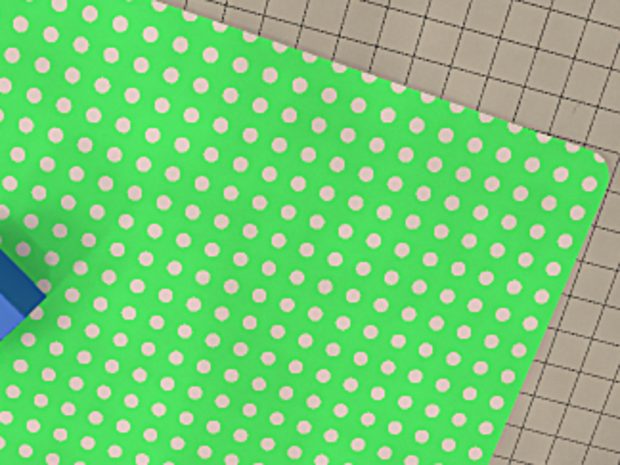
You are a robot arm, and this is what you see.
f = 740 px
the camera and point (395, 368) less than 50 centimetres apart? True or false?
true

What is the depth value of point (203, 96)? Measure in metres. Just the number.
0.307

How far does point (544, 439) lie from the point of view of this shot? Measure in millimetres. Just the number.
348

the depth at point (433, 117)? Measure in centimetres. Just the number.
31.6

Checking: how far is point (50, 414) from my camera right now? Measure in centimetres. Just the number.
32.7

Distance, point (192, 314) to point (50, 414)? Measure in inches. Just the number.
3.2

